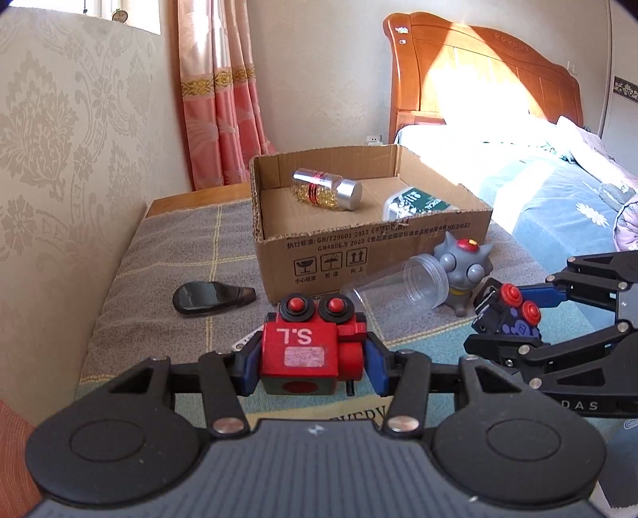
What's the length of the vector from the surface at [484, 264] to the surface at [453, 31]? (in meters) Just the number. 1.630
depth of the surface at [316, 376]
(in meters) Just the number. 0.122
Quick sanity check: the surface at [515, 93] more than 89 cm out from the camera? yes
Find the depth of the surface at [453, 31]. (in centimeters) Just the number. 108.5
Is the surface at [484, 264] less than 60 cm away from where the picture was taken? yes
